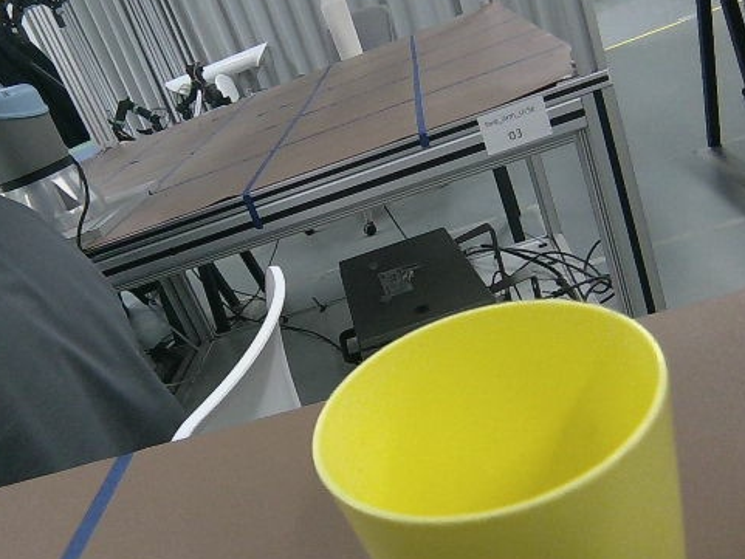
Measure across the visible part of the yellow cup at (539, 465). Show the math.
Actual span ≈ 7.8 cm
Edges: (315, 465), (677, 465)
Span in pixels = 677 - 315 = 362 px
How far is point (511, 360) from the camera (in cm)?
19.1
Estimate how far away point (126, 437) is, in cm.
74.2
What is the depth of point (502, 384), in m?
0.193
